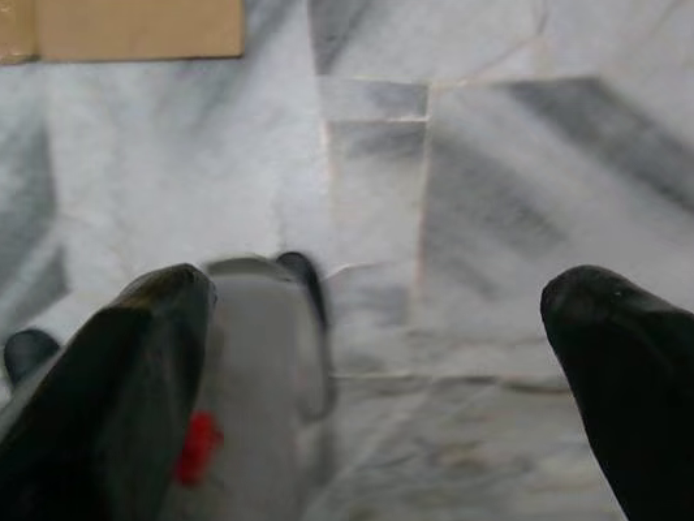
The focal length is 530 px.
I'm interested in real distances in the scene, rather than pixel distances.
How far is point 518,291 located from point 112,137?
510mm

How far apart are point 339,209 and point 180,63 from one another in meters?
0.248

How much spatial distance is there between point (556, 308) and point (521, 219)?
564 mm

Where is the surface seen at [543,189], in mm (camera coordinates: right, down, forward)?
(238, -86, 633)

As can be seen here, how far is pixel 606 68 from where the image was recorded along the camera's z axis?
25.02 inches

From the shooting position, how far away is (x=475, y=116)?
24.57 inches

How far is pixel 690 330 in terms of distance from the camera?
0.069 metres

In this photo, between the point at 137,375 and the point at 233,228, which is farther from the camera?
the point at 233,228

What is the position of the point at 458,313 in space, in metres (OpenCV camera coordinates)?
(0.134, 0.063, 0.631)

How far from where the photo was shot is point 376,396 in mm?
627

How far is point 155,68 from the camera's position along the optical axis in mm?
602

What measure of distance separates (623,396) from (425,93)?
58.8 centimetres

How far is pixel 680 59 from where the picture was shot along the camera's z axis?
643mm

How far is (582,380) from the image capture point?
89 mm

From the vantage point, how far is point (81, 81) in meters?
0.598

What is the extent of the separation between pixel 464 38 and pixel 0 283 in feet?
1.996

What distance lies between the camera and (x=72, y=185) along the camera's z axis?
601mm

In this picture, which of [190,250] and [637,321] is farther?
[190,250]

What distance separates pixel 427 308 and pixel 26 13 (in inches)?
22.34

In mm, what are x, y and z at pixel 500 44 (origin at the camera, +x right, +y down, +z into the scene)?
(184, -258, 625)

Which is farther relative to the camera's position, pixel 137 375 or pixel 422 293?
pixel 422 293
